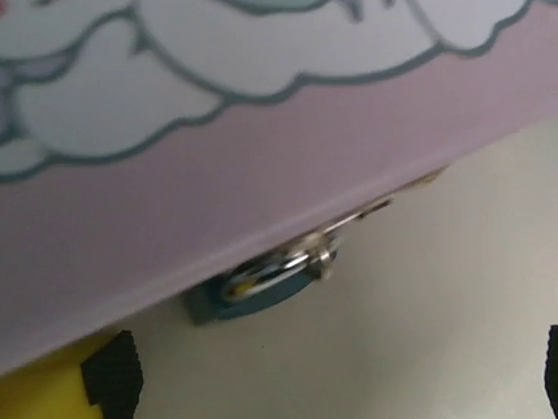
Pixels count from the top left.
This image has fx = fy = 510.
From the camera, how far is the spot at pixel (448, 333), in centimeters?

12.7 cm

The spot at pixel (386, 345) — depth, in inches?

4.8 in

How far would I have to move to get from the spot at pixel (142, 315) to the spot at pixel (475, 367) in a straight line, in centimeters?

8.2 cm

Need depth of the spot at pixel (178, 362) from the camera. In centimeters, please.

10.7 cm

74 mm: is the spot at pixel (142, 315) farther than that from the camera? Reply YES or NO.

YES

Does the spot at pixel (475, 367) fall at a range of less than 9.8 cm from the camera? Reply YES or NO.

NO

